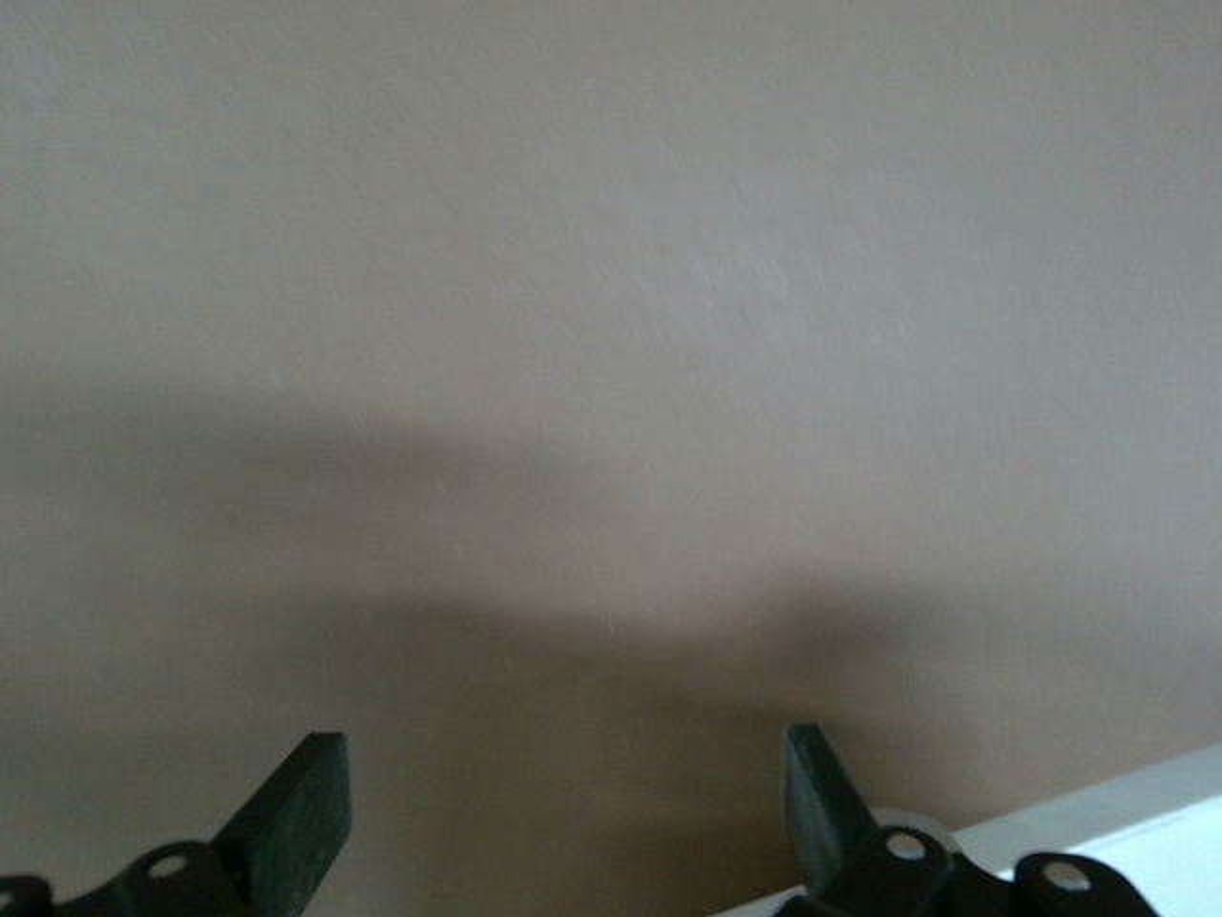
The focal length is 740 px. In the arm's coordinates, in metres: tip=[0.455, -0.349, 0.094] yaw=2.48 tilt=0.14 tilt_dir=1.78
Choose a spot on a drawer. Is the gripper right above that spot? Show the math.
Drawer: pixel (1125, 820)
Going straight down, the gripper lands at: (557, 591)
Error right in the image ~ 0.214 m
Error up in the image ~ -0.099 m
Image right, in the arm's axes = (cos(yaw), sin(yaw)) = (cos(2.48), sin(2.48)) = (-0.789, 0.614)
Image up, in the arm's axes = (-sin(yaw), cos(yaw)) = (-0.614, -0.789)
Move = error right * image right + error up * image up = 0.214 * (-0.789, 0.614) + (-0.099) * (-0.614, -0.789) = (-0.108, 0.210) m
Target = tip + move = (0.455, -0.349) + (-0.108, 0.210) = (0.347, -0.139) m
Distance to move = sqrt((-0.108)**2 + 0.210**2) = 0.236 m
Lined up (within 0.02 m)? 0.236 >= 0.02, so no
